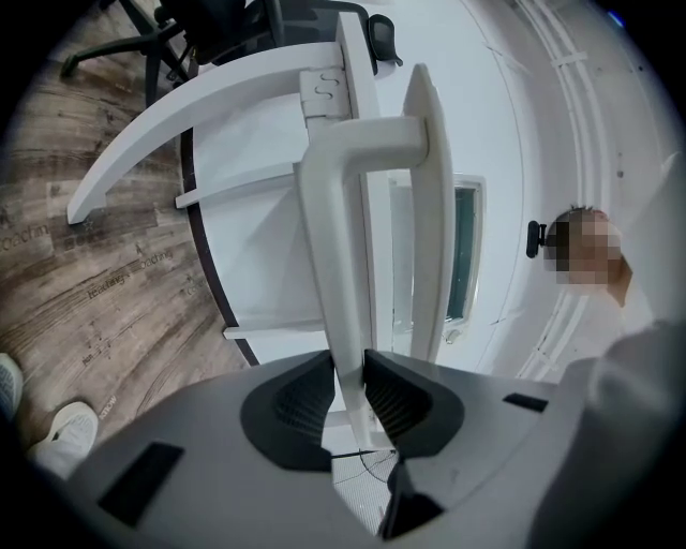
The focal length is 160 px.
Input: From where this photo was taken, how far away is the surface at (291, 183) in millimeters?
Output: about 608 mm
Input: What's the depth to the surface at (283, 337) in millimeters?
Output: about 821 mm
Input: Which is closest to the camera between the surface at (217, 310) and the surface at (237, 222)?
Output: the surface at (237, 222)
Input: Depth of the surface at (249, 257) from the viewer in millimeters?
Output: about 693 mm
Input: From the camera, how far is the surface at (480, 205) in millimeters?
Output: about 263 mm
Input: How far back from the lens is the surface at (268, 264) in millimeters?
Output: about 716 mm
